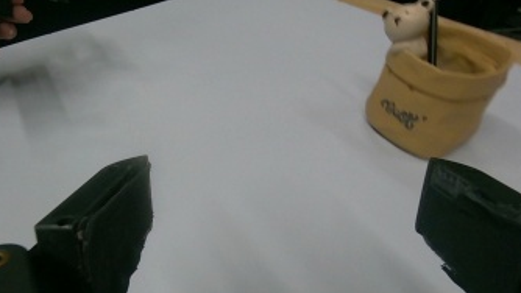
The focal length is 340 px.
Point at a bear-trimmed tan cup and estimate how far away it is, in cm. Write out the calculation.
Pixel: (429, 100)
Edges: (405, 150), (465, 30)
Span in pixels = √((465 − 405)² + (150 − 30)²) = 134 px
Real span ≈ 9.9 cm
Distance from the camera = focal length × real span ÷ span in pixels = 340 × 9.9 ÷ 134 = 25.1 cm
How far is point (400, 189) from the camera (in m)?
0.246
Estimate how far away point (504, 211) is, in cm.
6.4
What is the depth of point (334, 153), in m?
0.277
